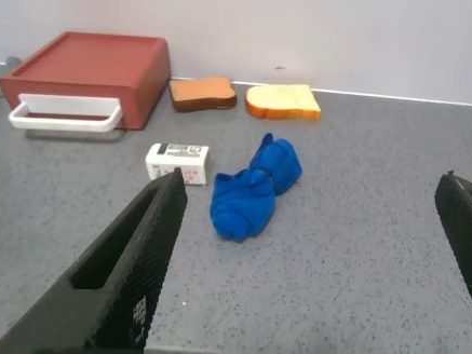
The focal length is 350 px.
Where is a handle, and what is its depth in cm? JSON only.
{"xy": [50, 104], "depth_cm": 53.3}
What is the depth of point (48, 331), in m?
0.06
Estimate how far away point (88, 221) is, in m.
0.43
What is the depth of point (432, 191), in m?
0.52
